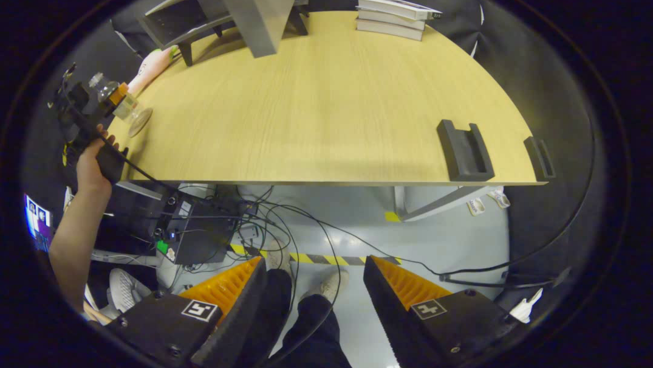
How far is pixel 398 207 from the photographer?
0.89 m

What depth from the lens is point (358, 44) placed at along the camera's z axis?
0.29 m

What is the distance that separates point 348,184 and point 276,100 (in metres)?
0.16

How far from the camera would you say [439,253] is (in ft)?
2.77

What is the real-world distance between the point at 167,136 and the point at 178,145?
0.160 ft

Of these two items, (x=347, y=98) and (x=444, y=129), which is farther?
(x=347, y=98)

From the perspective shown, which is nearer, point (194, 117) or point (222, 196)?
point (194, 117)

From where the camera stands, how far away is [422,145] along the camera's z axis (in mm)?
196

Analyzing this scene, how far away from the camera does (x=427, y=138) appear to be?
0.652 feet

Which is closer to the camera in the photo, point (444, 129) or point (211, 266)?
point (444, 129)

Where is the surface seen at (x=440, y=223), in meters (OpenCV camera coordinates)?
(0.616, 0.234, 0.900)

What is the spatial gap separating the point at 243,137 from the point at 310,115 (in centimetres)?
8.9

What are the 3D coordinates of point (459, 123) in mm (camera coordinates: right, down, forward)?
(176, -90, 201)

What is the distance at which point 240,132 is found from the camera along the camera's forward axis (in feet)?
0.73

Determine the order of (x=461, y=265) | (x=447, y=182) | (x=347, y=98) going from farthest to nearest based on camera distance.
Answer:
(x=461, y=265) > (x=347, y=98) > (x=447, y=182)

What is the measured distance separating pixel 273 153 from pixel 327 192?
0.85 metres

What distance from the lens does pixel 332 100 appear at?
0.23m

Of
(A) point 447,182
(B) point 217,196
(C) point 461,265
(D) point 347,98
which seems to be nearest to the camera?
(A) point 447,182

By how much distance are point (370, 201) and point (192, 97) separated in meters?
0.92

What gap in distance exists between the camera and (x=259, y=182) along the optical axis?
201 mm

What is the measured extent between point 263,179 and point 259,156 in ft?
0.11

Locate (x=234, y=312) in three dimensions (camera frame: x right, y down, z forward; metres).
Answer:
(-0.043, 0.070, 0.067)

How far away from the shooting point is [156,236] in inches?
19.28
